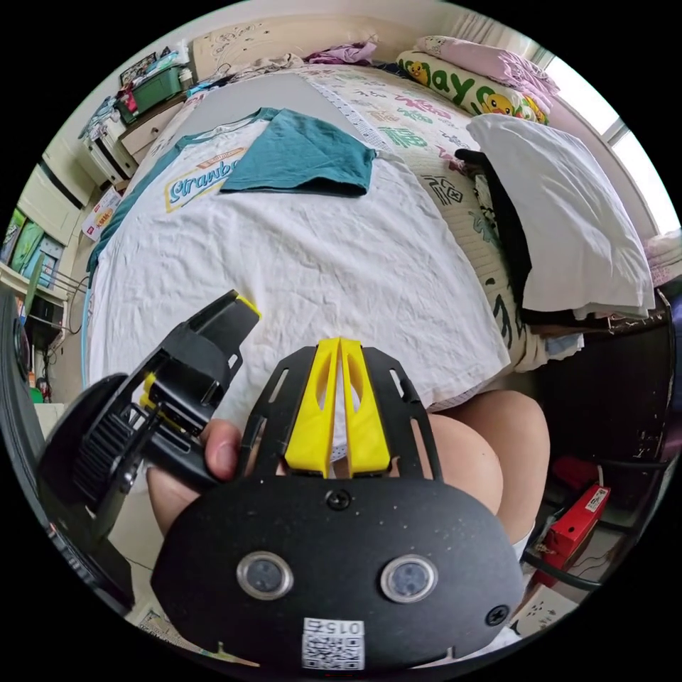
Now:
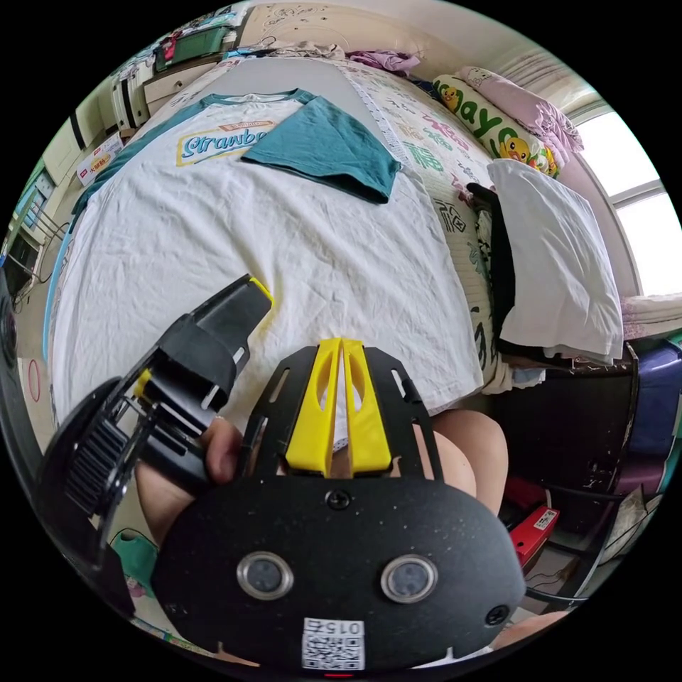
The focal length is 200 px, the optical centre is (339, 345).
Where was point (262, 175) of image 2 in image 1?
[241, 201]
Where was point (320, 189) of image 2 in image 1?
[298, 199]
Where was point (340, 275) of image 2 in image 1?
[328, 278]
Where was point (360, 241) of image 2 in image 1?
[344, 239]
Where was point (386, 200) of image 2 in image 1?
[364, 191]
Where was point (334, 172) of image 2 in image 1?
[308, 178]
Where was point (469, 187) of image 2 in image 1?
[458, 154]
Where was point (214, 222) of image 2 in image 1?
[206, 255]
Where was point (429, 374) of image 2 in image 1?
[442, 361]
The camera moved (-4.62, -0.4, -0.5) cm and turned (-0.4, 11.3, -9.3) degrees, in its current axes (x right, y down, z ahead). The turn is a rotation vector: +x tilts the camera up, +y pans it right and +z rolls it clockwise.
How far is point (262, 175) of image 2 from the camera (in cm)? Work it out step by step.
Match in image 1: (241, 201)
Lens distortion: too large to triangulate
Depth by eye ≈ 21.3 cm
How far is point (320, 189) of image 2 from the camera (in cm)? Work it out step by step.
Match in image 1: (298, 199)
Lens distortion: too large to triangulate
Depth by eye ≈ 23.9 cm
